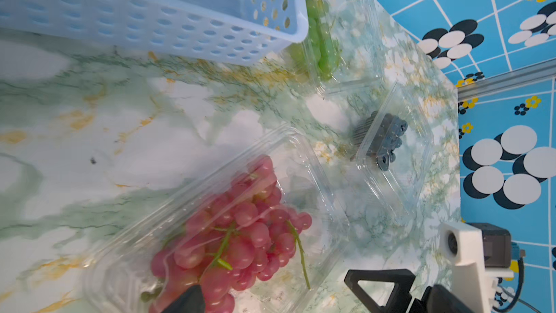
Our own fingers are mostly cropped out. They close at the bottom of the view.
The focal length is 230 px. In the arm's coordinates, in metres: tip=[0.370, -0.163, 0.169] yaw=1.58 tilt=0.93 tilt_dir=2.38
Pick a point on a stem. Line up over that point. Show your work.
Stem: pixel (290, 225)
Spot straight below the gripper: (223, 258)
Error right in the image ≈ 0.072 m
Error up in the image ≈ 0.016 m
Image right, in the arm's axes = (cos(yaw), sin(yaw)) = (cos(1.58), sin(1.58)) = (-0.009, 1.000)
Image up, in the arm's axes = (-sin(yaw), cos(yaw)) = (-1.000, -0.009)
Move = error right * image right + error up * image up = 0.072 * (-0.009, 1.000) + 0.016 * (-1.000, -0.009) = (-0.017, 0.072) m
Goal = tip + move = (0.370, -0.163) + (-0.017, 0.072) = (0.353, -0.091) m
Length of the move = sqrt((-0.017)^2 + 0.072^2) = 0.074 m
Lined up before the move (within 0.02 m)? 0.074 >= 0.02, so no
